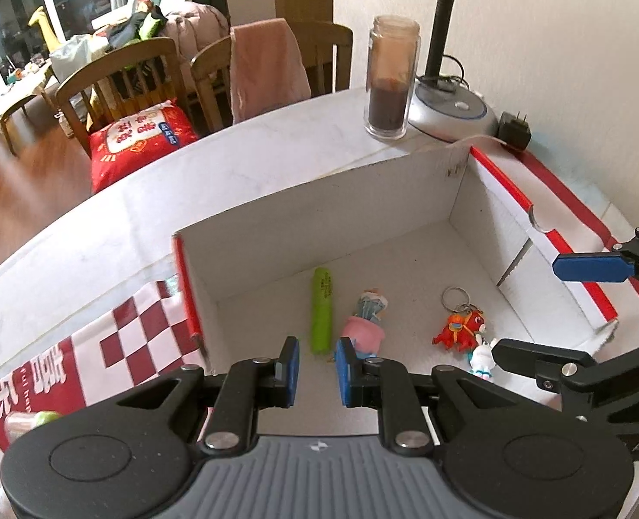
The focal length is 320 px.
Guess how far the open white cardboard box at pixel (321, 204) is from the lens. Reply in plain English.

Roughly 25.7 centimetres from the viewpoint.

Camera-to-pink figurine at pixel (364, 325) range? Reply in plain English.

The depth is 25.0 centimetres.

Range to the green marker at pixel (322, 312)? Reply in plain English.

I'd say 27.4 centimetres.

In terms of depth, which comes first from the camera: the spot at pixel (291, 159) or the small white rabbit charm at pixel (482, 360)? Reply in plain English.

Looks like the small white rabbit charm at pixel (482, 360).

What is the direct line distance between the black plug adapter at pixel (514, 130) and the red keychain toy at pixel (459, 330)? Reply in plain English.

It comes to 34.4 centimetres.

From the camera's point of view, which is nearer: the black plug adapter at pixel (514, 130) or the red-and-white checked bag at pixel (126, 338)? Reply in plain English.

The red-and-white checked bag is closer.

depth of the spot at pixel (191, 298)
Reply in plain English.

Maybe 18.9 centimetres.

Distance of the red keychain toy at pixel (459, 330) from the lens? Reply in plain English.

It's roughly 25.5 centimetres from the lens.

